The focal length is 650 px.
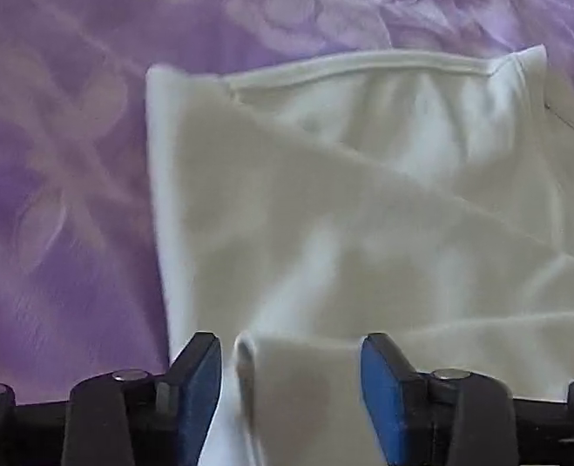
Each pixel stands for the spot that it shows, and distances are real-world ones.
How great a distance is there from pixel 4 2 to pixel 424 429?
20.0cm

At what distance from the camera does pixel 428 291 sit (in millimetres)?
239

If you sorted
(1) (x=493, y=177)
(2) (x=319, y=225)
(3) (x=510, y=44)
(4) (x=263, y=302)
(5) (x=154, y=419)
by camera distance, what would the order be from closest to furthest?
(5) (x=154, y=419)
(4) (x=263, y=302)
(2) (x=319, y=225)
(1) (x=493, y=177)
(3) (x=510, y=44)

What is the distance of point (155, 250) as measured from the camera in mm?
201

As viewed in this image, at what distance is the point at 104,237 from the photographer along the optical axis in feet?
0.638

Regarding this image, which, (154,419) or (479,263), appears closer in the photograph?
(154,419)

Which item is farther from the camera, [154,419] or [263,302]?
[263,302]

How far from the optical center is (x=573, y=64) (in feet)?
1.230

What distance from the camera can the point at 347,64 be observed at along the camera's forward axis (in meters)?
0.278

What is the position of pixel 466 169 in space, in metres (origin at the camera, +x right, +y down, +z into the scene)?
(0.079, -0.028, 0.280)

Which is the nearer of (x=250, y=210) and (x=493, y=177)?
(x=250, y=210)

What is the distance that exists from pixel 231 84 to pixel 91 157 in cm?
7.0

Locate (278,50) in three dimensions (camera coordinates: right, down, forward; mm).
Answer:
(-4, -79, 273)

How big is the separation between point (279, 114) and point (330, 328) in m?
0.090

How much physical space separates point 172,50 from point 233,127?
0.045m

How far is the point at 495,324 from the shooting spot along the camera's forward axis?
23.4 centimetres

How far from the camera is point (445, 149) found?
0.918 feet

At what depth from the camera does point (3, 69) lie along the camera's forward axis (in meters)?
0.199

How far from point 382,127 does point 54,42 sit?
0.453ft

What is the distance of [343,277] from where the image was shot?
0.225 meters

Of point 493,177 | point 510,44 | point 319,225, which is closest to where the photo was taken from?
point 319,225

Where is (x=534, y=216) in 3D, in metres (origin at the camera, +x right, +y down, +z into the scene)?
(0.116, -0.007, 0.290)

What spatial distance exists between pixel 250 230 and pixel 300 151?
1.74 inches
